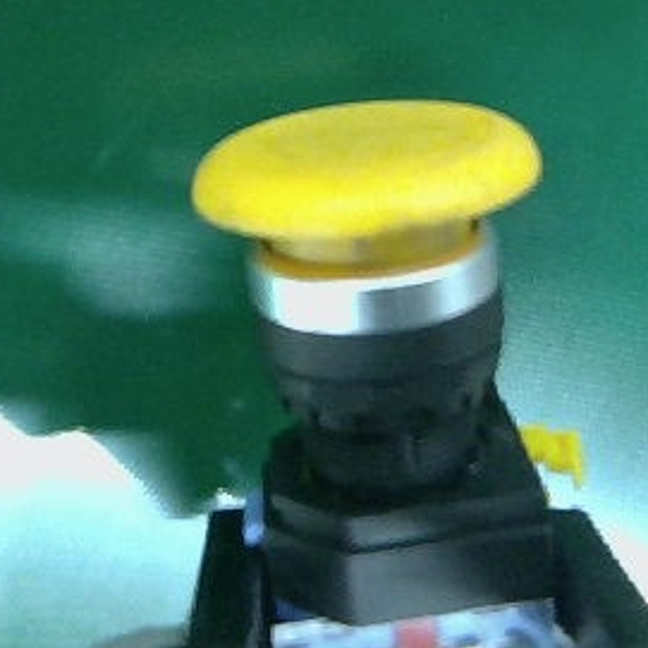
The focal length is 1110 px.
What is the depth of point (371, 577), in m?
0.127
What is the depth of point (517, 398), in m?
0.169
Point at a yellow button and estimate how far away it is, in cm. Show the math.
Position in the image: (343, 185)
Edge pixels: (194, 182), (534, 182)
Apparent size = 534 − 194 = 340 px
Real size ≈ 4.0 cm
Distance from the camera = focal length × real size ÷ apparent size = 1110 × 4.0 ÷ 340 = 13.1 cm
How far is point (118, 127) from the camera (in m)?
0.148
